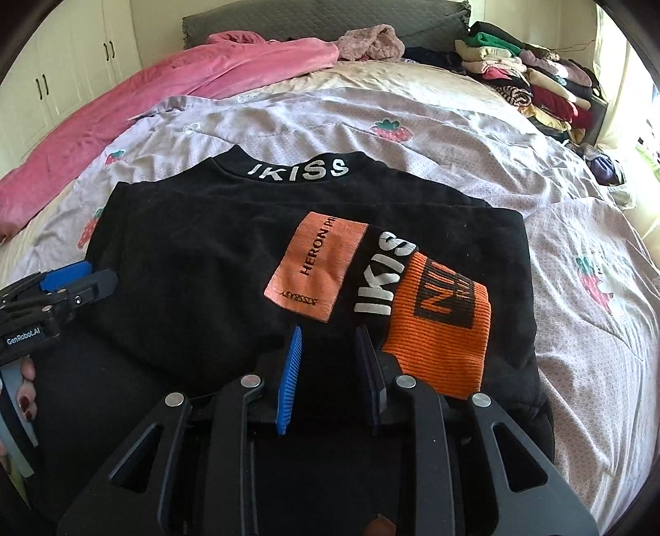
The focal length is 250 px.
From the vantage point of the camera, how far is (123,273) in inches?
5.28

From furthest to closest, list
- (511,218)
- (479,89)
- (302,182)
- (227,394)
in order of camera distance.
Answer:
1. (479,89)
2. (302,182)
3. (511,218)
4. (227,394)

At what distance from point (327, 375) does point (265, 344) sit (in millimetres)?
33

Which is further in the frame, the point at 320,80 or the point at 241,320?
the point at 320,80

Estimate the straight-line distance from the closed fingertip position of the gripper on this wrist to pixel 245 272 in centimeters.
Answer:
6.0

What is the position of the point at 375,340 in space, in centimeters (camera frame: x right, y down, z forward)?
(2.2, 3.3, 11.6)

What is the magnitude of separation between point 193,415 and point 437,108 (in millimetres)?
497

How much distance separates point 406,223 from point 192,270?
145 millimetres

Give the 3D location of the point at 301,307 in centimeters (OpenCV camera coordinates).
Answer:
(-1.4, 1.9, 13.2)

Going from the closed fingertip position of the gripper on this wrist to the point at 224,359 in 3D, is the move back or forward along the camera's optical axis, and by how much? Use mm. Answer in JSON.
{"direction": "back", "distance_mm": 22}

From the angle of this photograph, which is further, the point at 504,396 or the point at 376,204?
the point at 376,204

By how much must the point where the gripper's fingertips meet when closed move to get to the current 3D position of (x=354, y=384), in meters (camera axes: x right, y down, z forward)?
(0.011, 0.017, -0.018)

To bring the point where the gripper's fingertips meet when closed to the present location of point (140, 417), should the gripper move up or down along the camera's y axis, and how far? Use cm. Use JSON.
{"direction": "down", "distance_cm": 4.6}

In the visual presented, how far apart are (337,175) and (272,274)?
11.8 cm

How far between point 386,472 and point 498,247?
6.14 inches

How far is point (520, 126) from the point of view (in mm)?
441

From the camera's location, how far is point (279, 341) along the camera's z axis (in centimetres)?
11.9

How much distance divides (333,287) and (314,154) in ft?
0.596

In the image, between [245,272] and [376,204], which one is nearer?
[245,272]

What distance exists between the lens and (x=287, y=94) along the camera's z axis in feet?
1.286

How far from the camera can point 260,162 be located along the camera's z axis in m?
0.230

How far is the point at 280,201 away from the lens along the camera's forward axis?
195mm

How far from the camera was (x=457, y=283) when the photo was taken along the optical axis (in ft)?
0.402

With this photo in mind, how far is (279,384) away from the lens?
76 mm

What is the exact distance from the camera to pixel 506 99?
2.830 feet

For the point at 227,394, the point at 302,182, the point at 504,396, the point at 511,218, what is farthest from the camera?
the point at 302,182

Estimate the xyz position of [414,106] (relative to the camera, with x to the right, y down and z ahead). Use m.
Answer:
(0.148, -0.282, 0.349)
